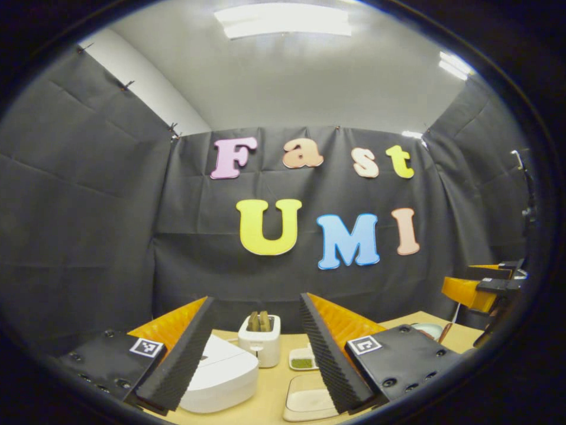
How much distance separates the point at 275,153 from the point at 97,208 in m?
1.096

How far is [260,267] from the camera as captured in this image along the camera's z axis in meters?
0.901

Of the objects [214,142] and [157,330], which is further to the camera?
[214,142]

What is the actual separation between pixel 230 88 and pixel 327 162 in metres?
2.361

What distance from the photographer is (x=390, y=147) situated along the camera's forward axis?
1.216 meters

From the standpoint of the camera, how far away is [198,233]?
3.152 ft

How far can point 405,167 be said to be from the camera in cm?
115.6

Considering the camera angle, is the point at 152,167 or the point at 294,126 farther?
the point at 294,126

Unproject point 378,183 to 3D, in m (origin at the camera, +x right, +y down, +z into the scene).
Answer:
(0.614, -0.205, 1.090)

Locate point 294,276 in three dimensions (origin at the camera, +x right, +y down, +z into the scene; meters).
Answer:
(0.062, 0.361, 0.889)

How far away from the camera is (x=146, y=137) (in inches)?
36.17

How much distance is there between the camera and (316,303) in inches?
5.31

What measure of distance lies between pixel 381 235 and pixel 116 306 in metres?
1.485

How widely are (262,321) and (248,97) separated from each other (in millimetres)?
3177

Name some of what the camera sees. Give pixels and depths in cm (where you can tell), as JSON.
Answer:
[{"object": "toaster", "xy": [259, 343], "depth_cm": 44.4}, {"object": "rice cooker", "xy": [224, 376]}]

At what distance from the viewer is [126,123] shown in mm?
715

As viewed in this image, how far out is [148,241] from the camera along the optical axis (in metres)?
0.893

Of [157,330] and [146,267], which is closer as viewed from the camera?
[157,330]
